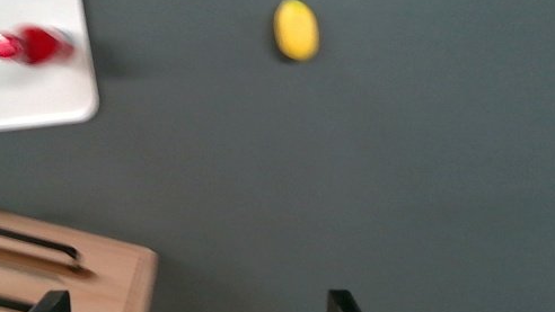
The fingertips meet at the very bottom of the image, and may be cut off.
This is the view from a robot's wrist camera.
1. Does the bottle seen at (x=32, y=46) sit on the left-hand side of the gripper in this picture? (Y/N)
Y.
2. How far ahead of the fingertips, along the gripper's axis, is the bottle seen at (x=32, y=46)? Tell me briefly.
36.1 cm ahead.
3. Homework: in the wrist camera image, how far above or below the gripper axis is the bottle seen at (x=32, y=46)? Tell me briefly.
12.7 cm up.
